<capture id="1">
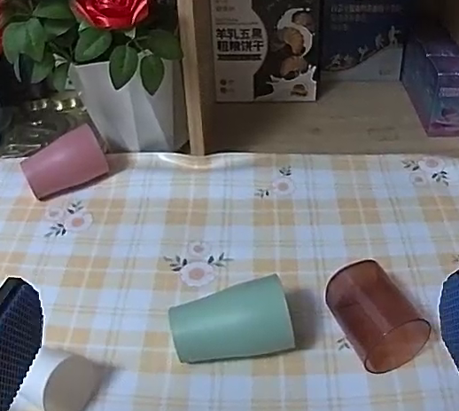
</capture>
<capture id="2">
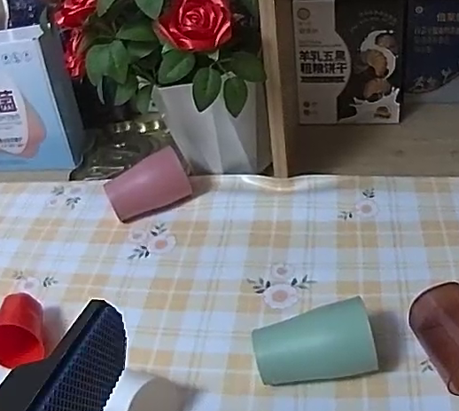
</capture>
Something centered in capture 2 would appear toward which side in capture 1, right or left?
left
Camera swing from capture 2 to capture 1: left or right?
right
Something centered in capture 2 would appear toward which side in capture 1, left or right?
left
